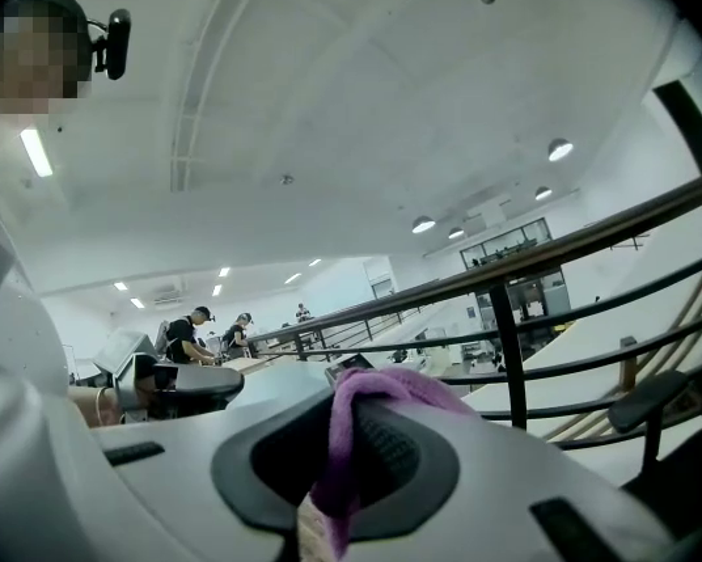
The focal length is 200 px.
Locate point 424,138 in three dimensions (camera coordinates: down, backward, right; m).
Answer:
(-2.681, -3.175, 1.405)

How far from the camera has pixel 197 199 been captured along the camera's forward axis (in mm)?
2511

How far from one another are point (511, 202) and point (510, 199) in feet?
0.744

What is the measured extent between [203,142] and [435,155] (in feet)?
13.701

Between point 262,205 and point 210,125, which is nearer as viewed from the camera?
point 210,125

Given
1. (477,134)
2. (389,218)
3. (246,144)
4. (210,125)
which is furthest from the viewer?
(389,218)

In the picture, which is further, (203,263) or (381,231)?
(381,231)

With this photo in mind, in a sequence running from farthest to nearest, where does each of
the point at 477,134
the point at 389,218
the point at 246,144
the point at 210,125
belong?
the point at 389,218 > the point at 477,134 > the point at 246,144 > the point at 210,125

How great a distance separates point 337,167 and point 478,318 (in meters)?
7.405

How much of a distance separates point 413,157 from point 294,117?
242.5 cm

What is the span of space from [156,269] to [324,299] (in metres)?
5.302

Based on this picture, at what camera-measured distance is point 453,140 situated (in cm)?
325.6

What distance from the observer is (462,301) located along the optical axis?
24.104ft

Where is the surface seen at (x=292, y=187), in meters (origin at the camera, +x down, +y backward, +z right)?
(-1.830, -3.581, -1.121)

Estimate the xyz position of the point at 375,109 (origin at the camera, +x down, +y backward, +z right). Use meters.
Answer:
(-2.659, -2.526, 0.402)

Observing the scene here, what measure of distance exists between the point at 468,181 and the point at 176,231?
625.9 centimetres

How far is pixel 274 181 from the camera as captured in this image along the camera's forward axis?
3.303 metres

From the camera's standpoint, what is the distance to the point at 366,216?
4.903 metres

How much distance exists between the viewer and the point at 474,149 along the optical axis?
3.482 metres

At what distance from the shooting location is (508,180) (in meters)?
4.506

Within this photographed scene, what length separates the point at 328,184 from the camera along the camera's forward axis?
378.2 cm

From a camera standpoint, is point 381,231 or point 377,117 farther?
point 381,231

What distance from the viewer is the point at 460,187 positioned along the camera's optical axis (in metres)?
4.702
